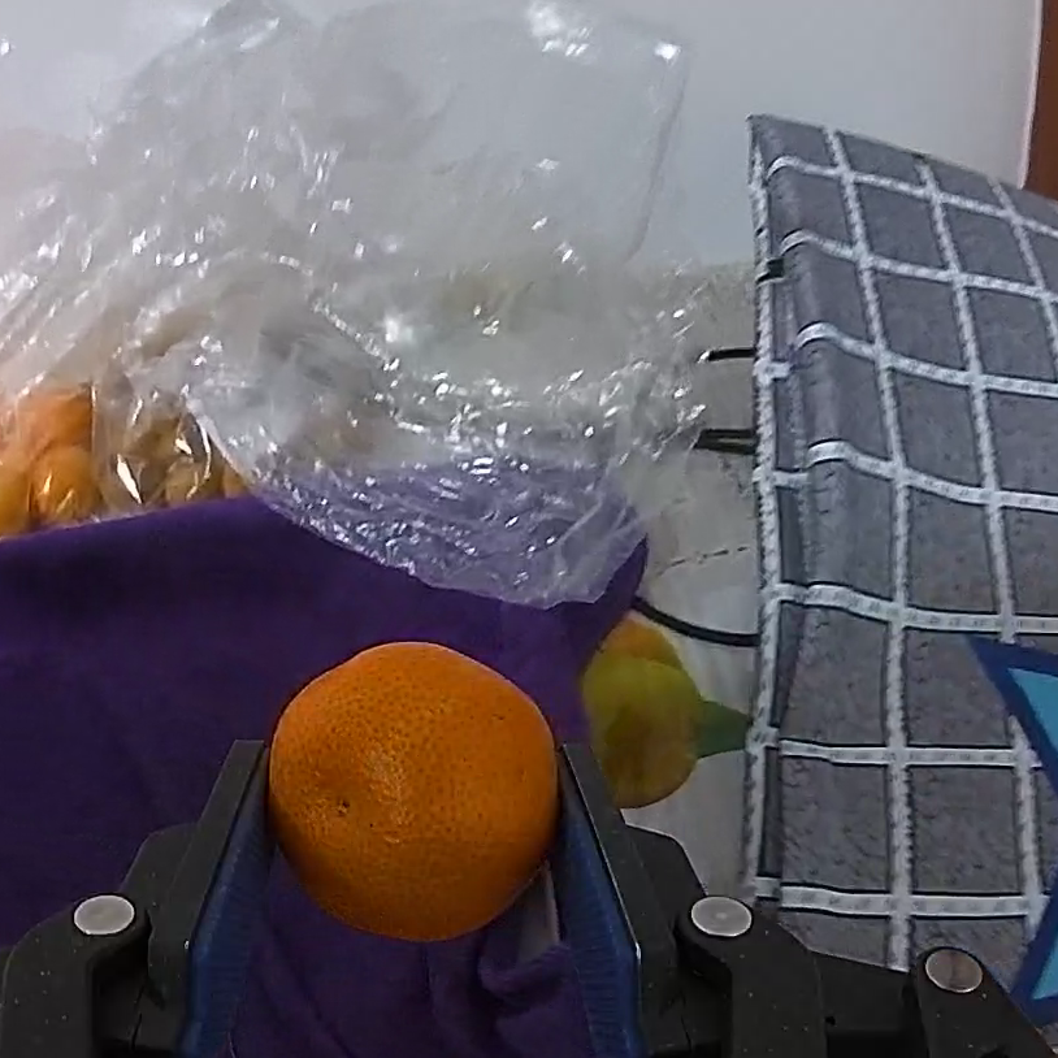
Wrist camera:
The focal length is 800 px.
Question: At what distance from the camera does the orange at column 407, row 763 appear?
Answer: 3.9 inches

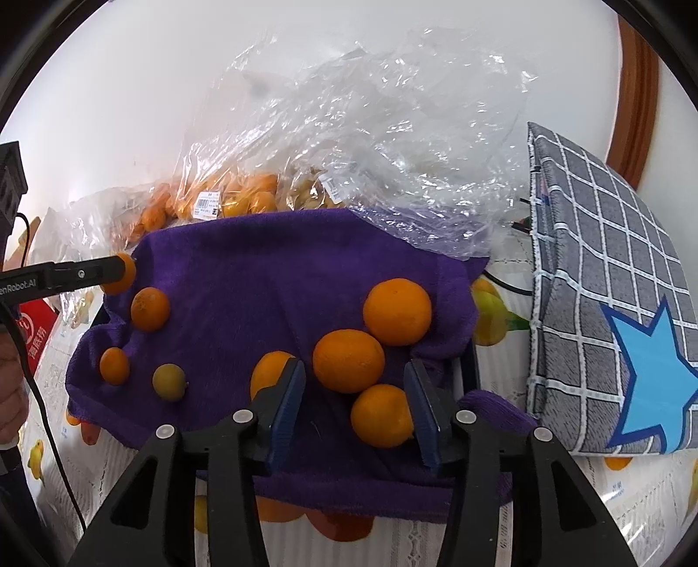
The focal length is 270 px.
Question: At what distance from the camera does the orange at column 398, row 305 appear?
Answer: 6.0 inches

